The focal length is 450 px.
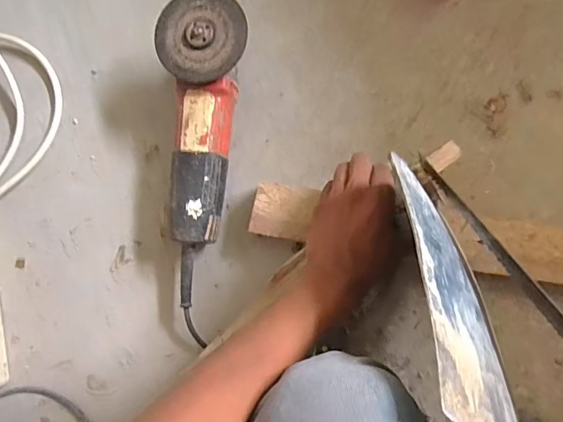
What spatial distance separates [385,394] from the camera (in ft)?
0.89

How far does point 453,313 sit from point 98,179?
1.477 ft

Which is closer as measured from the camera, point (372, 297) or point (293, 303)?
point (293, 303)

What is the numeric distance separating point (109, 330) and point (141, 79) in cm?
31.7

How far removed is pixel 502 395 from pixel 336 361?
0.12m

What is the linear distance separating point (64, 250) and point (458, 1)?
21.98 inches

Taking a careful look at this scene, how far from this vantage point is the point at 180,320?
1.774 ft

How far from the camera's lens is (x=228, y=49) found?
0.48 metres

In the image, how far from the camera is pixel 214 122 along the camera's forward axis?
1.637 ft

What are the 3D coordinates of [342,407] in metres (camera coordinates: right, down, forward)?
(0.035, 0.114, 0.263)

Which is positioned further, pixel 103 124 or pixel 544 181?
pixel 103 124

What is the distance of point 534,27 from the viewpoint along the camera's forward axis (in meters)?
0.53

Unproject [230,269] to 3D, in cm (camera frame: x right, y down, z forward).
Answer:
(-6.1, 7.0, 54.5)

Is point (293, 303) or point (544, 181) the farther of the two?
point (544, 181)

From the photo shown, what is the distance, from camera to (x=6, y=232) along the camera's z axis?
0.58 metres

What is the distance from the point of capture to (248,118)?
555 mm

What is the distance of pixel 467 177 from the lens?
0.52 m

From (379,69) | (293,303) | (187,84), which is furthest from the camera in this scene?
(379,69)

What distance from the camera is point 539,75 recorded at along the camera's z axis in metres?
0.52

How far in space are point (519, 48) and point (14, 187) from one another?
63.6 centimetres

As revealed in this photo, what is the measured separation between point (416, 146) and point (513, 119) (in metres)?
0.11

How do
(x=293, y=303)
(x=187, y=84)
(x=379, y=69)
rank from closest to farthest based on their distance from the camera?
1. (x=293, y=303)
2. (x=187, y=84)
3. (x=379, y=69)

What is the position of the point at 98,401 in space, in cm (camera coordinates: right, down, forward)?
(-22.3, 23.2, 54.2)
